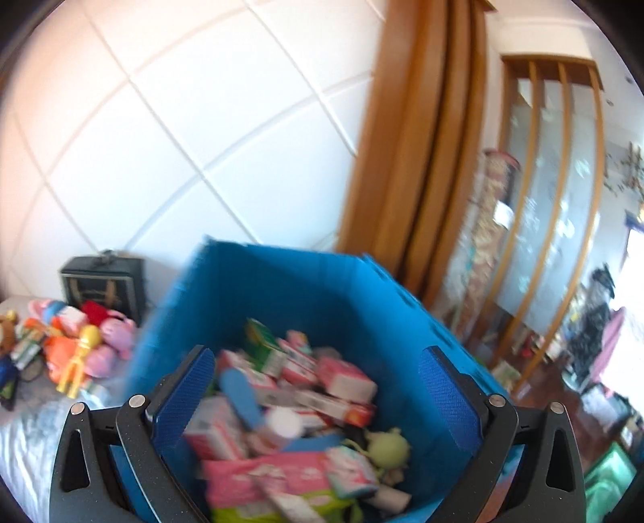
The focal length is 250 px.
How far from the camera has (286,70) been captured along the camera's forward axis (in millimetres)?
528

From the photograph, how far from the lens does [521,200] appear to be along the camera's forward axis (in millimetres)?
839

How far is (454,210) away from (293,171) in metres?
0.569

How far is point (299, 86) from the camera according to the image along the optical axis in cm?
56.4

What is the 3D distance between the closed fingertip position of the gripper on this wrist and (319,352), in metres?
0.485

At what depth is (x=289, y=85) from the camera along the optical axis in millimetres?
556

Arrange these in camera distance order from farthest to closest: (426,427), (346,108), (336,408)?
(346,108)
(336,408)
(426,427)

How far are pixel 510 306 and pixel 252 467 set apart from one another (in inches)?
52.33

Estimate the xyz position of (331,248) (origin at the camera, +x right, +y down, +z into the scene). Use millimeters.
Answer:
(46, -89, 832)

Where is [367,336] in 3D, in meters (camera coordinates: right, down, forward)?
(0.106, 0.132, 0.510)

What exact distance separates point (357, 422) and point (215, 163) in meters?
0.684

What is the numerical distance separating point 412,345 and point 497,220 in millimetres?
832

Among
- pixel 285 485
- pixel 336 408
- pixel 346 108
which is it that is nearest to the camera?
pixel 285 485

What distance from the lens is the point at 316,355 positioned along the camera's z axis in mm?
582

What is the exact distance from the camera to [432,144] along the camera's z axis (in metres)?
0.666

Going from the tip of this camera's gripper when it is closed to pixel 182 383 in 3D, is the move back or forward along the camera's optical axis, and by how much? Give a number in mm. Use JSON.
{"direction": "back", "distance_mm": 53}

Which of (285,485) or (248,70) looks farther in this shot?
(248,70)

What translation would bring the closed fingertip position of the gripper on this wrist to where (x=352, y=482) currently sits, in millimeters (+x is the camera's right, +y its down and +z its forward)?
(41, 213, 89)

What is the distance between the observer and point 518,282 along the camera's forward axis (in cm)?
95.8

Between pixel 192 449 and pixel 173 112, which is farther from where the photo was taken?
pixel 173 112

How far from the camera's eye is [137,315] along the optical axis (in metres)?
0.582

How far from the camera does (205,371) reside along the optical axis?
96 millimetres

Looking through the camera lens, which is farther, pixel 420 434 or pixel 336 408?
pixel 336 408

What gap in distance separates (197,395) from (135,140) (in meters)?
0.718

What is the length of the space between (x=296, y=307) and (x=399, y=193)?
0.431 metres

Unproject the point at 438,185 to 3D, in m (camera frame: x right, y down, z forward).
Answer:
(0.392, -0.290, 0.700)

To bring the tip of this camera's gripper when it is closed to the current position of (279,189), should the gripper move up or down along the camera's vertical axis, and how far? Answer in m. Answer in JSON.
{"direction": "up", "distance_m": 0.284}
